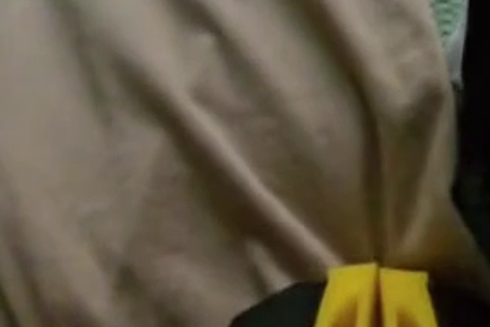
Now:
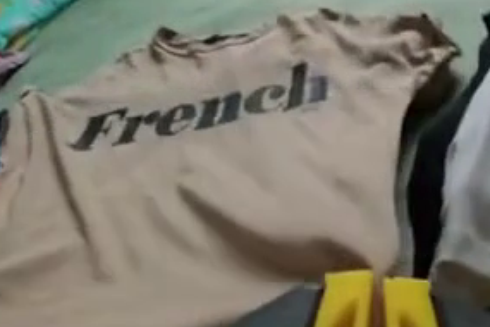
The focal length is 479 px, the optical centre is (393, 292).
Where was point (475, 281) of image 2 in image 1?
out of view
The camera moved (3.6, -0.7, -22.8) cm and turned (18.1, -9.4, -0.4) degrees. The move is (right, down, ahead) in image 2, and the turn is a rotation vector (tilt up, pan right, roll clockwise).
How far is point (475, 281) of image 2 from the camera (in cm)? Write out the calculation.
Match in image 1: out of view, so can't triangulate
Depth ≈ 29.2 cm
